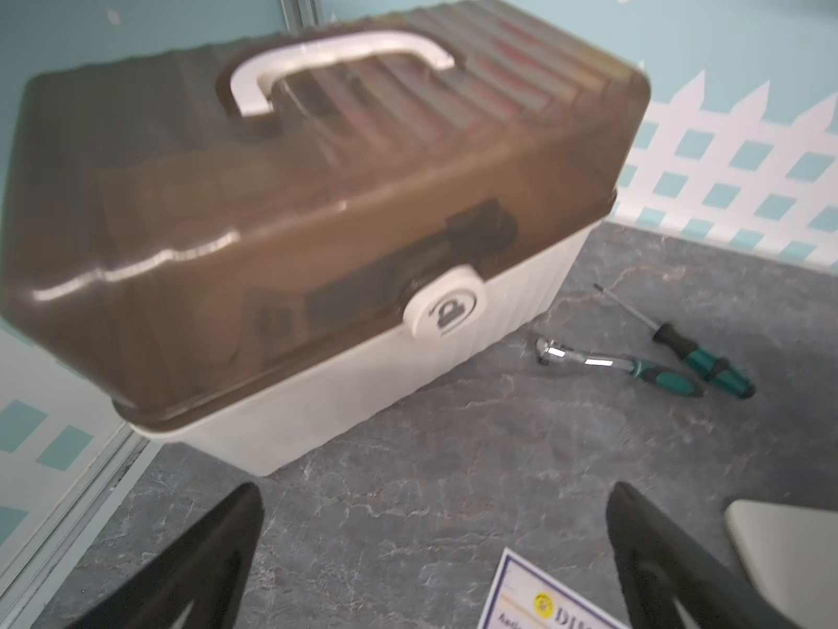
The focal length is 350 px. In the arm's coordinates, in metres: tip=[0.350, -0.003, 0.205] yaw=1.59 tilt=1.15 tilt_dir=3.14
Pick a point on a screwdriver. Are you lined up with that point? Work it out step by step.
Screwdriver: pixel (715, 370)
Where the gripper would land, going straight down: (418, 567)
Error right in the picture ≈ 0.266 m
Error up in the picture ≈ 0.136 m
Picture right, in the arm's axes = (cos(yaw), sin(yaw)) = (cos(1.59), sin(1.59)) = (-0.019, 1.000)
Picture up, in the arm's axes = (-sin(yaw), cos(yaw)) = (-1.000, -0.019)
Move = error right · picture right + error up · picture up = 0.266 · (-0.019, 1.000) + 0.136 · (-1.000, -0.019) = (-0.141, 0.263) m
Goal = tip + move = (0.350, -0.003) + (-0.141, 0.263) = (0.209, 0.260) m
Length of the move = √((-0.141)² + 0.263²) = 0.298 m
Lined up (within 0.02 m)? 0.298 ≥ 0.02, so no
